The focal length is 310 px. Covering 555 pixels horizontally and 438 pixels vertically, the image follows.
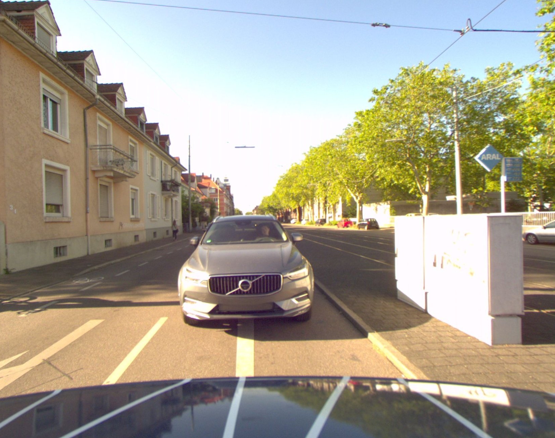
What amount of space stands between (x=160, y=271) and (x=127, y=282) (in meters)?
1.64

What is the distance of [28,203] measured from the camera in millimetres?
9419

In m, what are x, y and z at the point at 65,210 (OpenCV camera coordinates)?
(-8.68, -0.34, 11.61)

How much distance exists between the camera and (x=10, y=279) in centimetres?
820

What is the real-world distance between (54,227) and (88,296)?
583 cm

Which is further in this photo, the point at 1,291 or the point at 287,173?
the point at 287,173

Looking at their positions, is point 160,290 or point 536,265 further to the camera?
point 536,265

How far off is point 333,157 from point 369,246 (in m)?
28.4

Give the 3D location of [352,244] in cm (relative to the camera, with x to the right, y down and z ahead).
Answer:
(397, 142, 1752)

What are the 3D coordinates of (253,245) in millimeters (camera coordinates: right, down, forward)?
(-529, 537, 6232)

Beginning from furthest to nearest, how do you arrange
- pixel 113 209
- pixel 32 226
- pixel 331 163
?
pixel 331 163 > pixel 113 209 > pixel 32 226

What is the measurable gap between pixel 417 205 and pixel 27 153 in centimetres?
4619

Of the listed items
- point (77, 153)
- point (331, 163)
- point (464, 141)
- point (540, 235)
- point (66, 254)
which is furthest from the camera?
point (331, 163)

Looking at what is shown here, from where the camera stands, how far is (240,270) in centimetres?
404

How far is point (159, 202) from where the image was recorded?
81.0 ft

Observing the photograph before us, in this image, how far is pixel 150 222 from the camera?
22.4m

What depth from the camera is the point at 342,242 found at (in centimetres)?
1919

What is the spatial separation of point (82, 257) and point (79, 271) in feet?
11.8

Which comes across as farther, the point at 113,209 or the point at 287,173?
the point at 287,173

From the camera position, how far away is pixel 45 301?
633 centimetres

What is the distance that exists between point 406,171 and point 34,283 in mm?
36474

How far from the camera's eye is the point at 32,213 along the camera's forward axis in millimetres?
9554

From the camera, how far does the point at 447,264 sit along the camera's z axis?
13.5ft
